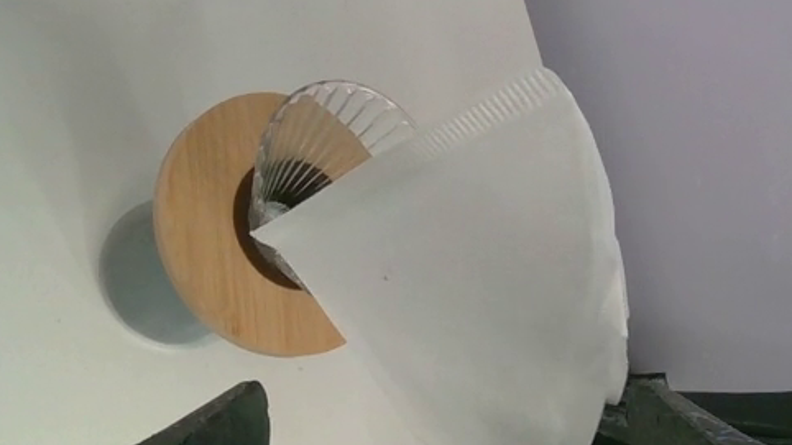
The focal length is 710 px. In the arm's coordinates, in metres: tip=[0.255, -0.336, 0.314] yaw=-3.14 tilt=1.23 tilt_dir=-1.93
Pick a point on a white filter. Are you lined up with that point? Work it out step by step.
White filter: at (449, 252)
Going straight down, the gripper lands at: (38, 432)
Offset right in the image ≈ 0.007 m
Offset up in the image ≈ 0.034 m
Image right, in the arm's axes = (cos(yaw), sin(yaw)) = (cos(-3.14), sin(-3.14)) = (-1.000, -0.002)
Image up, in the arm's axes = (-sin(yaw), cos(yaw)) = (0.002, -1.000)
Move = offset right · image right + offset up · image up = 0.007 · (-1.000, -0.002) + 0.034 · (0.002, -1.000) = (-0.007, -0.034) m
New position = tip + move = (0.255, -0.336) + (-0.007, -0.034) = (0.248, -0.370) m
Length of the move = √((-0.007)² + (-0.034)²) = 0.035 m
Lined up (within 0.02 m)? 0.035 ≥ 0.02, so no
